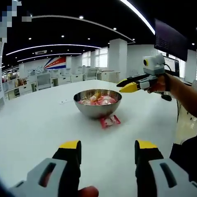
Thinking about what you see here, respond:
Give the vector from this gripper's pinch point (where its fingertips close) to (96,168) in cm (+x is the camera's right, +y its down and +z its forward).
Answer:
(-2.1, 11.0, 3.0)

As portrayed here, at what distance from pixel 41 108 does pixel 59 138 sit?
0.30 metres

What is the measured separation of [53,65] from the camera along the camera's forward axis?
6.37 metres

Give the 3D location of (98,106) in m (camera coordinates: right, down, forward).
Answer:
(0.001, 0.025, 0.273)

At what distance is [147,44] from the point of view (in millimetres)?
3634

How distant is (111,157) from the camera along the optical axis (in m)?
0.18

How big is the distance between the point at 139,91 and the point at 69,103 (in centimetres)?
60.3

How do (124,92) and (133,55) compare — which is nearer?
(124,92)

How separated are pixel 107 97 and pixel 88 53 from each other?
6682 mm

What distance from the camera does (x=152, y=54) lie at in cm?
358.7

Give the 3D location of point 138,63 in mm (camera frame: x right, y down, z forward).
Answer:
(2254, -2047, 4376)

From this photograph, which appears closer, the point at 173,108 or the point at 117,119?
the point at 117,119

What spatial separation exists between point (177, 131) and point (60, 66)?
806.4cm

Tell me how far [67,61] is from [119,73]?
16.127 feet

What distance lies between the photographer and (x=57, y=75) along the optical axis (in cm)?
214.9

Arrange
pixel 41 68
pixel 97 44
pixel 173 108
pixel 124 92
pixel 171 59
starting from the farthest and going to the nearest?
1. pixel 41 68
2. pixel 97 44
3. pixel 171 59
4. pixel 173 108
5. pixel 124 92

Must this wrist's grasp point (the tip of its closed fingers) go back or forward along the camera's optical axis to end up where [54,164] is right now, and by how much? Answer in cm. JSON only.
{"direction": "back", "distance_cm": 7.2}

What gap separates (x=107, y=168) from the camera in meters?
0.15

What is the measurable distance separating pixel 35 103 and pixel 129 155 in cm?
64.3

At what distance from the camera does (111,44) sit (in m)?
4.03

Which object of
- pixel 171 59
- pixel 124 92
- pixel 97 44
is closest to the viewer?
pixel 124 92

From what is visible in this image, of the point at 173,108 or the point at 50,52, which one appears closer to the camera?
the point at 173,108

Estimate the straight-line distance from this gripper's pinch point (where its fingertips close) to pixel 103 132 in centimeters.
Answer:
16.6

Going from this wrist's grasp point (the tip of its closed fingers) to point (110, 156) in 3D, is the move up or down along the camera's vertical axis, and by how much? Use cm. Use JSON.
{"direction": "down", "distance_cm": 9.7}

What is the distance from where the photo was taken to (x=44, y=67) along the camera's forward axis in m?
6.20

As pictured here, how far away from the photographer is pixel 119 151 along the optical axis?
199 mm

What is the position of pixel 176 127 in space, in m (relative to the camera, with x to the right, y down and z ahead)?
(0.325, 0.124, 0.240)
